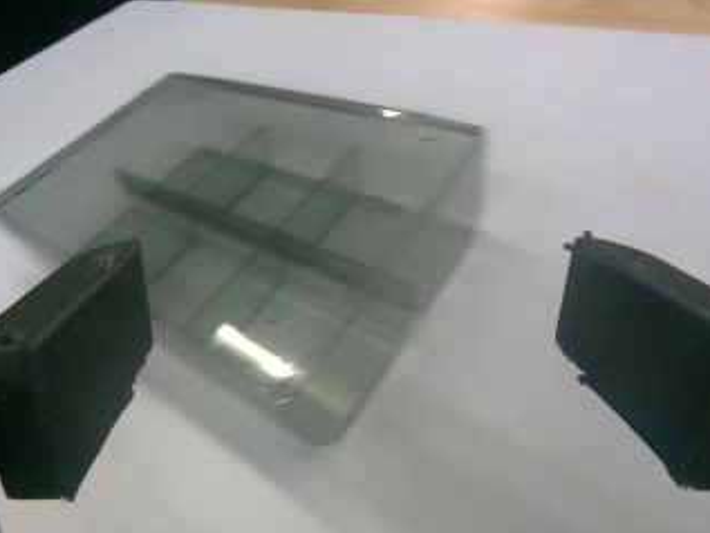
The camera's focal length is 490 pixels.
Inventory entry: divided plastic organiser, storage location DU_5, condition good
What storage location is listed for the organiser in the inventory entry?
DU_5
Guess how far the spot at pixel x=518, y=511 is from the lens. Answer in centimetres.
14cm, roughly.
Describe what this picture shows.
A see-through, greyish plastic container with dividers lies on a white surface, between the two dark fingers of a gripper.
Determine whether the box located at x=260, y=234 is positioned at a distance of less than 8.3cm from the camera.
no
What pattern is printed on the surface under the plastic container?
There's no pattern; the surface is plain.
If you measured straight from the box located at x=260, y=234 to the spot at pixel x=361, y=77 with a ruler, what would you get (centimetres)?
Best guess: 17cm.
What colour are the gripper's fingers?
Black
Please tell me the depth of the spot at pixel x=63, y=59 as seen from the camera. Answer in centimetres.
The spot at pixel x=63, y=59 sits about 45cm away.
